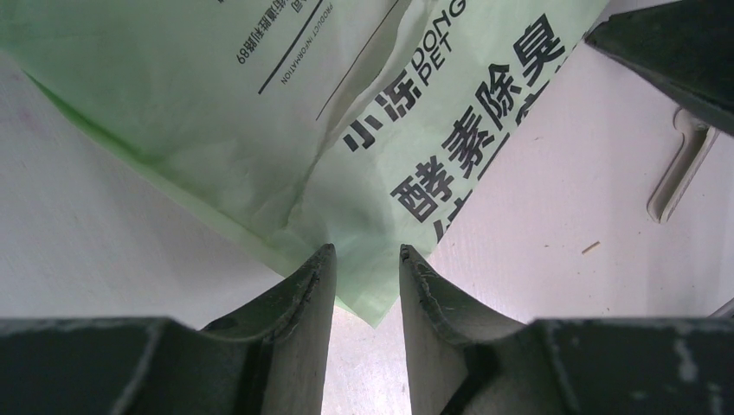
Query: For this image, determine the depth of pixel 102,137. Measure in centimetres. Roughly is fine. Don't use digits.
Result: Eleven centimetres
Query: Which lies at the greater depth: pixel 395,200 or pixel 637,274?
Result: Pixel 637,274
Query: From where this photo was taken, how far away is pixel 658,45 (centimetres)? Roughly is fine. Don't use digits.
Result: Seventeen centimetres
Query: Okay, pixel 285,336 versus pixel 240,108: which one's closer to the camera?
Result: Pixel 285,336
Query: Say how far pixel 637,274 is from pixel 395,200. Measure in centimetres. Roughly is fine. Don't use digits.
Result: Twenty-one centimetres
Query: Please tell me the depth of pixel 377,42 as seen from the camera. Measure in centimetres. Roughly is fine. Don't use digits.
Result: Thirteen centimetres
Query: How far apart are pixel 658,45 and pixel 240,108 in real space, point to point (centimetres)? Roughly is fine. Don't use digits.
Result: Nineteen centimetres
